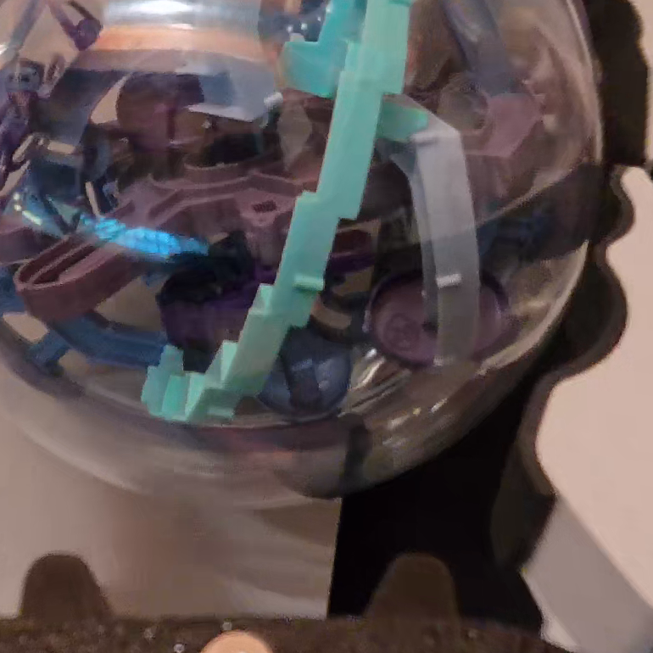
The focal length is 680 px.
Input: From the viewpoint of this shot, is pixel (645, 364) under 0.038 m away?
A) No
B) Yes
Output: A
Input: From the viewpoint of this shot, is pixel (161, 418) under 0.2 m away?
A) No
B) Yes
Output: B
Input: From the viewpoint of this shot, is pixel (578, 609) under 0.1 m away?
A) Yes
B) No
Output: A
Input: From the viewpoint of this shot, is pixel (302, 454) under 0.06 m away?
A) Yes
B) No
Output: B
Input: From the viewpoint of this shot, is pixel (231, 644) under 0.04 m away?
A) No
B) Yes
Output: A
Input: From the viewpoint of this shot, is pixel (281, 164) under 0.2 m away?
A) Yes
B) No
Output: A
